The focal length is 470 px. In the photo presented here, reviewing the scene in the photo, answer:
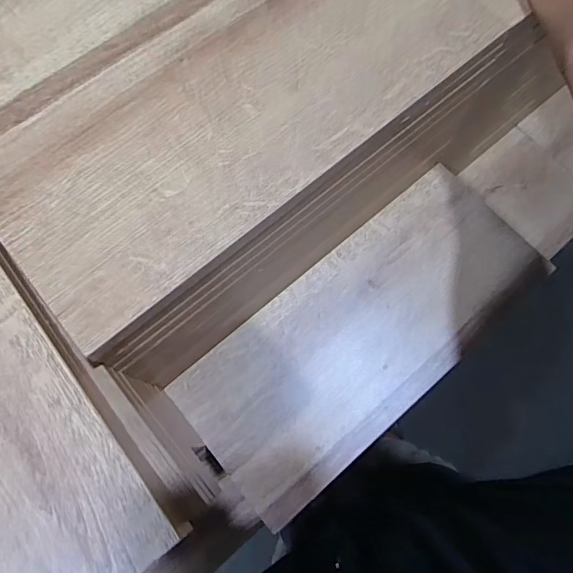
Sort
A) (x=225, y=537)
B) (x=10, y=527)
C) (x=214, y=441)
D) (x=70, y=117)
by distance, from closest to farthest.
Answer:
1. (x=10, y=527)
2. (x=70, y=117)
3. (x=214, y=441)
4. (x=225, y=537)

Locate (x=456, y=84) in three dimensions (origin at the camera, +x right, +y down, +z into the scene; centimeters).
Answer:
(10.2, -12.1, 28.2)

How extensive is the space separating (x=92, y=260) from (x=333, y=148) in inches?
5.42

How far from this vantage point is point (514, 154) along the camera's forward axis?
54.1 centimetres

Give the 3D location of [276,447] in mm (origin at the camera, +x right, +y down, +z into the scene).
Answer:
(-7, 118, 343)

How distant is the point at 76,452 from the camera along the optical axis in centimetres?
20.5

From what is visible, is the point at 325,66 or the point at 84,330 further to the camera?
the point at 325,66

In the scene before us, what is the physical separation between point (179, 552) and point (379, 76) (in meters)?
0.408

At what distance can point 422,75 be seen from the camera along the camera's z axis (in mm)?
264

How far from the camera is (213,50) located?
10.68 inches

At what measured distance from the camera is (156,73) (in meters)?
0.267

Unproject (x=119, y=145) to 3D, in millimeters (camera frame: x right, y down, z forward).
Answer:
(-90, -76, 252)

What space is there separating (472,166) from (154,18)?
0.383 m

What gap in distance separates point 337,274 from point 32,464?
0.250m

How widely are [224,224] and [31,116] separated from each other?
132 mm

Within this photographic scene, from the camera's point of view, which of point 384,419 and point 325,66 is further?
point 384,419

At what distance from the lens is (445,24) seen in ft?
0.908

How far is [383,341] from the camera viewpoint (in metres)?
0.364

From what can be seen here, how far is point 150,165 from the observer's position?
248 millimetres

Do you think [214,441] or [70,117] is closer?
[70,117]

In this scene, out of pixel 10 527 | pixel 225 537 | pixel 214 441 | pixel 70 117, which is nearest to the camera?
pixel 10 527

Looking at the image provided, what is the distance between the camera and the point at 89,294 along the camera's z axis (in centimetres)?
22.8

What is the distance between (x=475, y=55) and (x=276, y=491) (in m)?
0.311
